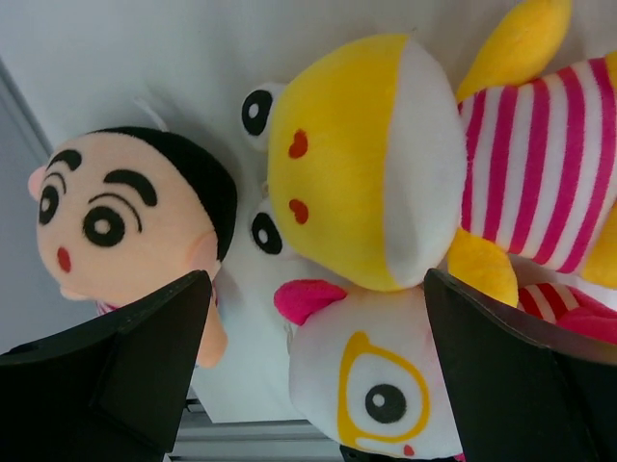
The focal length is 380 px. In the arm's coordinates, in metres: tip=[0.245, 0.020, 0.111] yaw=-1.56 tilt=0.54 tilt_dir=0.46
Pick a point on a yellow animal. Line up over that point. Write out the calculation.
Yellow animal: at (357, 164)
Going straight down, the gripper lands at: (327, 259)
Offset right in the picture ≈ 0.012 m
Offset up in the picture ≈ 0.044 m
Picture right, in the arm's axes = (cos(yaw), sin(yaw)) = (cos(-1.56), sin(-1.56)) = (0.011, -1.000)
Picture up, in the arm's axes = (-sin(yaw), cos(yaw)) = (1.000, 0.011)
Move = offset right × picture right + offset up × picture up = 0.012 × (0.011, -1.000) + 0.044 × (1.000, 0.011) = (0.044, -0.012) m
Target = tip + move = (0.245, 0.020) + (0.044, -0.012) = (0.289, 0.008) m
Distance to move = √(0.044² + (-0.012)²) = 0.046 m
Lined up already (within 0.02 m)? 0.046 ≥ 0.02, so no
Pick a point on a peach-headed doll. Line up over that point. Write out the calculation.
Peach-headed doll: at (126, 226)
Going straight down, the gripper lands at: (327, 259)
Offset right in the picture ≈ -0.099 m
Offset up in the picture ≈ 0.009 m
Picture right, in the arm's axes = (cos(yaw), sin(yaw)) = (cos(-1.56), sin(-1.56)) = (0.011, -1.000)
Picture up, in the arm's axes = (-sin(yaw), cos(yaw)) = (1.000, 0.011)
Move = offset right × picture right + offset up × picture up = -0.099 × (0.011, -1.000) + 0.009 × (1.000, 0.011) = (0.008, 0.099) m
Target = tip + move = (0.245, 0.020) + (0.008, 0.099) = (0.253, 0.119) m
Distance to move = √(0.008² + 0.099²) = 0.099 m
Lined up already (within 0.02 m)? 0.099 ≥ 0.02, so no
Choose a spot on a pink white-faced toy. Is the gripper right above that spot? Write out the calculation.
Pink white-faced toy: at (376, 390)
Going straight down, the gripper lands at: (327, 259)
Offset right in the picture ≈ 0.025 m
Offset up in the picture ≈ -0.066 m
Picture right, in the arm's axes = (cos(yaw), sin(yaw)) = (cos(-1.56), sin(-1.56)) = (0.011, -1.000)
Picture up, in the arm's axes = (-sin(yaw), cos(yaw)) = (1.000, 0.011)
Move = offset right × picture right + offset up × picture up = 0.025 × (0.011, -1.000) + (-0.066) × (1.000, 0.011) = (-0.066, -0.026) m
Target = tip + move = (0.245, 0.020) + (-0.066, -0.026) = (0.179, -0.006) m
Distance to move = √((-0.066)² + (-0.026)²) = 0.071 m
Lined up (within 0.02 m)? 0.071 ≥ 0.02, so no
